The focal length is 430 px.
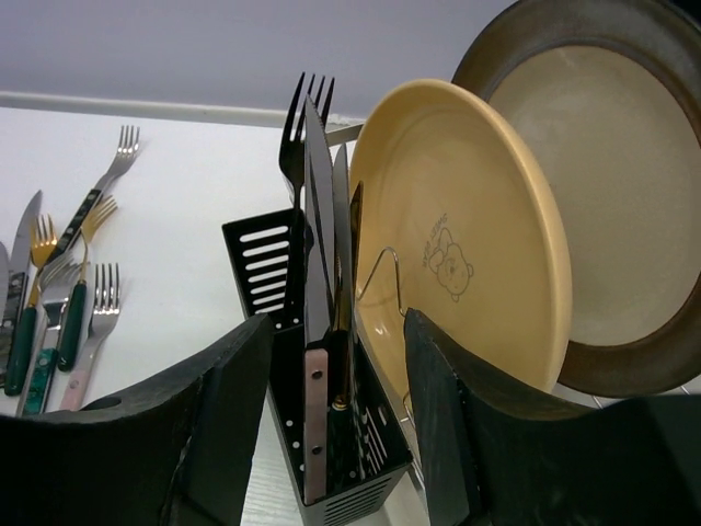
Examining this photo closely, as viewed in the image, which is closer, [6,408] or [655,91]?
[655,91]

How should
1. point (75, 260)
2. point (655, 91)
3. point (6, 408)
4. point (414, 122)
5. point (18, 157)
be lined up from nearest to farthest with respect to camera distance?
point (655, 91) < point (414, 122) < point (6, 408) < point (75, 260) < point (18, 157)

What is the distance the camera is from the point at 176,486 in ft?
0.222

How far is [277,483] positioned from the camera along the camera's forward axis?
0.304 metres

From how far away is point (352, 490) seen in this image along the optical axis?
0.570ft

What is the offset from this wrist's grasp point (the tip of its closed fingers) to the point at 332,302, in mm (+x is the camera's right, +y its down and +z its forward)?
(-4, -2, 51)

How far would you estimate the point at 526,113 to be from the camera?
262 millimetres

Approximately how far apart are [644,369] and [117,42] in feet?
2.094

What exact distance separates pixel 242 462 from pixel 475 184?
0.567 ft

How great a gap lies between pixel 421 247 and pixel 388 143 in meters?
0.069

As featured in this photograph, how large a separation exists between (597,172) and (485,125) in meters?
0.087

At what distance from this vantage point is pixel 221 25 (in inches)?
19.66

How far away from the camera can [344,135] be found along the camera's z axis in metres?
0.319

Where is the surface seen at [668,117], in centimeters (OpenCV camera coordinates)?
(14.0, -6.6, 18.9)

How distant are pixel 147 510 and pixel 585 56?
0.829ft

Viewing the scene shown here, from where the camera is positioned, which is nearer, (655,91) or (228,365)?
(228,365)

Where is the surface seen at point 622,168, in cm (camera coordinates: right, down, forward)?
(13.7, -4.9, 21.7)

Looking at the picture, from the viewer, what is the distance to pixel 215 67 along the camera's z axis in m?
0.544

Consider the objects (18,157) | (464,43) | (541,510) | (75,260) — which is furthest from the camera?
(18,157)

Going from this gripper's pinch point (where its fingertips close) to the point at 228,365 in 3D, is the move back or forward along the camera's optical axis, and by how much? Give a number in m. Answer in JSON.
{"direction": "back", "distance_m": 0.053}

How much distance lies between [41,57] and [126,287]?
39.5 centimetres

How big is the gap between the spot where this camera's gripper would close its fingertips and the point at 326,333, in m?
0.057

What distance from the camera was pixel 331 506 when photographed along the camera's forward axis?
0.186m

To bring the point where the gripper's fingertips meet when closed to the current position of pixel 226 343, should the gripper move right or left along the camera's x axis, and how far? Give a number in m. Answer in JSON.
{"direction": "left", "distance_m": 0.027}

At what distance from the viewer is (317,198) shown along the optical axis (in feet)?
0.624

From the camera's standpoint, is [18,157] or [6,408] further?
[18,157]

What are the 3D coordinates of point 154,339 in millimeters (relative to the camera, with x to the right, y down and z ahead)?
(-171, 64, 373)
